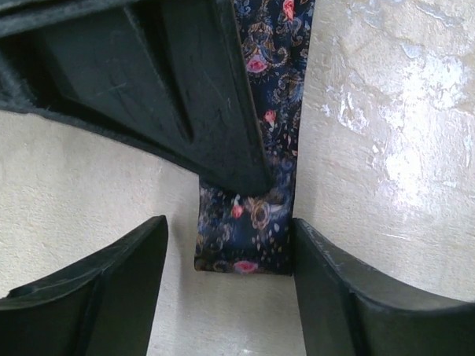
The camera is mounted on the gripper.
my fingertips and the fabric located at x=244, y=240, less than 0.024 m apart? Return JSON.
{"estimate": true}
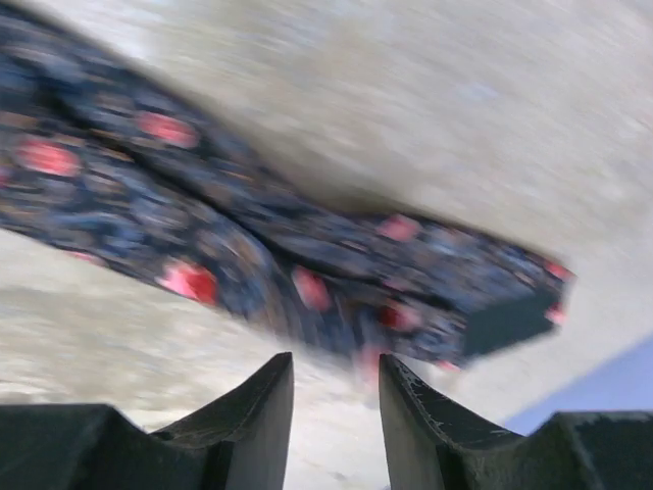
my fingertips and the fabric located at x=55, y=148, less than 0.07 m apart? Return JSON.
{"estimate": false}
